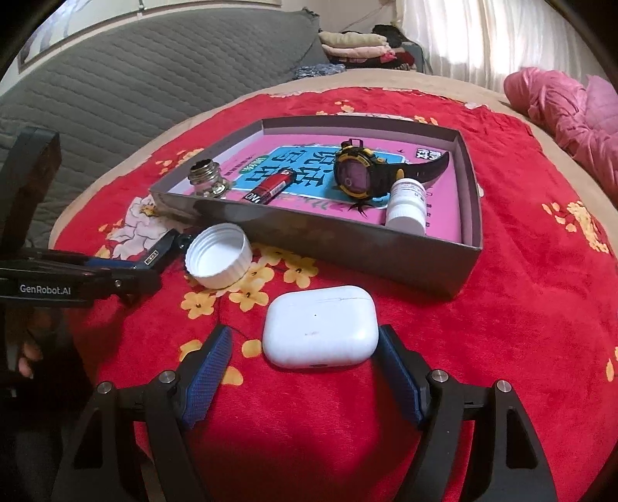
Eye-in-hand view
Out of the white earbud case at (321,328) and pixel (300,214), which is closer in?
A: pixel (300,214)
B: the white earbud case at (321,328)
B
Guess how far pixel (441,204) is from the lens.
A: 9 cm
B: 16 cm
B
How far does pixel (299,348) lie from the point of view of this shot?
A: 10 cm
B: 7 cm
A
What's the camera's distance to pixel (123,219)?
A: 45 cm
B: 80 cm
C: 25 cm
C
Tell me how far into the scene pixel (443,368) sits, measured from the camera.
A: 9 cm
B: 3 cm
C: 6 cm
A
